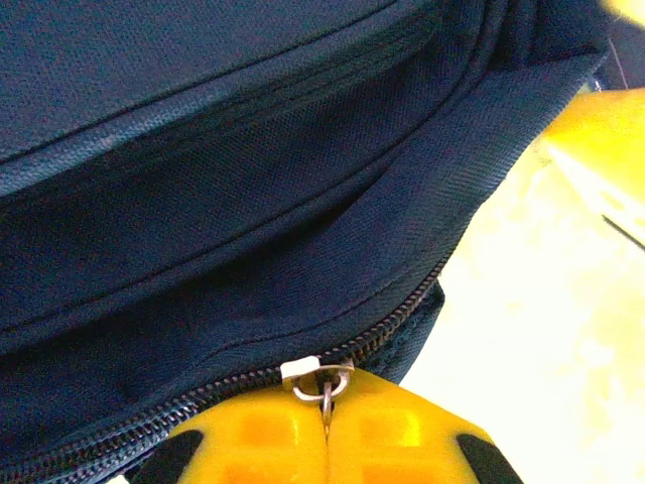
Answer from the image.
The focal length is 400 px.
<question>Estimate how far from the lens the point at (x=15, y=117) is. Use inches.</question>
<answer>2.8 inches.</answer>
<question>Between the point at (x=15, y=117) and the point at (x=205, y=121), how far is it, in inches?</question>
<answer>1.3 inches.</answer>
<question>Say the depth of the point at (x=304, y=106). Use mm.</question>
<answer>102 millimeters.</answer>
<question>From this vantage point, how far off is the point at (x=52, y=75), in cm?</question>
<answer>7.4 centimeters.</answer>
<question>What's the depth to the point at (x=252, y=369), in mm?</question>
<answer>73 millimeters.</answer>
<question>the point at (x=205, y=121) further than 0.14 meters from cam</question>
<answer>No.</answer>
